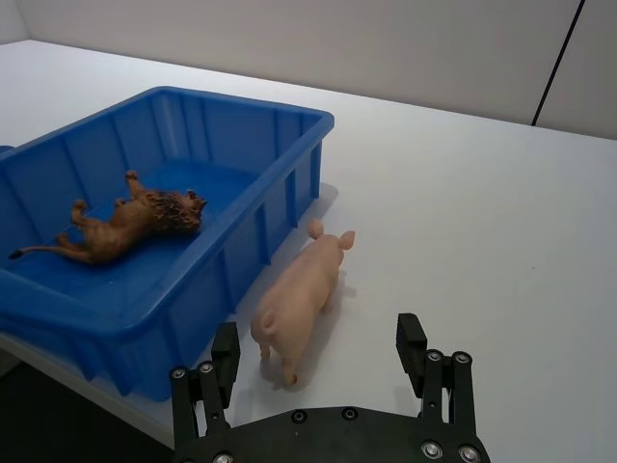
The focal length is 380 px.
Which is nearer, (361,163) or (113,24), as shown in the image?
(361,163)

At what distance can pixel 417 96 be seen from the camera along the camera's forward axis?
1.727ft

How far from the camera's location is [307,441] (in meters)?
0.102

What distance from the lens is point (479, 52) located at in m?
0.462

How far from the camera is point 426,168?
1.276 ft

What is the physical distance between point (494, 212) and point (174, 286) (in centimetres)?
28.1

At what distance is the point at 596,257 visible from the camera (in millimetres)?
285

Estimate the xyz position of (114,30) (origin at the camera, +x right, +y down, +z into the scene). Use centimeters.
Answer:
(-34.5, -36.0, 67.2)

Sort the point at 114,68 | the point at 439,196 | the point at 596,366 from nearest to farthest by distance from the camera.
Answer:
the point at 596,366
the point at 439,196
the point at 114,68

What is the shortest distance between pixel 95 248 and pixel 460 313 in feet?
0.784

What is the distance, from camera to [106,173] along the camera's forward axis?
31.1 centimetres

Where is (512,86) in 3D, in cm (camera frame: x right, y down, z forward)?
(25.5, -18.1, 46.8)

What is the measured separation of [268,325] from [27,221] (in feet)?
0.654

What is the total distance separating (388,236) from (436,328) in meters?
0.090

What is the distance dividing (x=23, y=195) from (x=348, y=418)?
0.850 feet

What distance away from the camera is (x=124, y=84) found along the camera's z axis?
1.902 ft

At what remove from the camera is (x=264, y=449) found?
0.331 feet

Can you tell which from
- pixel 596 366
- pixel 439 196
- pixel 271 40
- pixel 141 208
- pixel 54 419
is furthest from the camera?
pixel 271 40

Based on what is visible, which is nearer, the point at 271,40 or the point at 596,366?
the point at 596,366

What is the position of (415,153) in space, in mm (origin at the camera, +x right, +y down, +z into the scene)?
(118, -85, 414)

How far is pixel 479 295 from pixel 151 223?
0.750 feet

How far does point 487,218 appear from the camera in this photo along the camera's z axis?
0.322 m

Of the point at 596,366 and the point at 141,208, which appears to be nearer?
the point at 596,366
